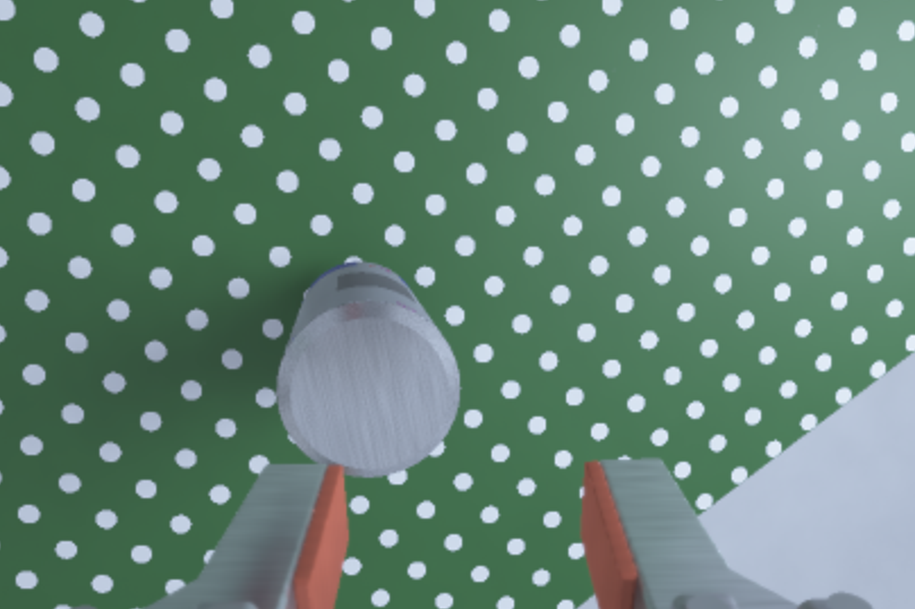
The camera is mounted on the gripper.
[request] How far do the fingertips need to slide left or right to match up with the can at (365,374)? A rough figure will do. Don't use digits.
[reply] left: three centimetres
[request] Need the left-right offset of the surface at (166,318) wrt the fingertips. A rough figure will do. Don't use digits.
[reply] left: thirteen centimetres
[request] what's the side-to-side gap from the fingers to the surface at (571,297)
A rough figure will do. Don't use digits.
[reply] right: five centimetres
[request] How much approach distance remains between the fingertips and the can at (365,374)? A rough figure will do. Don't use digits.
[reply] ten centimetres
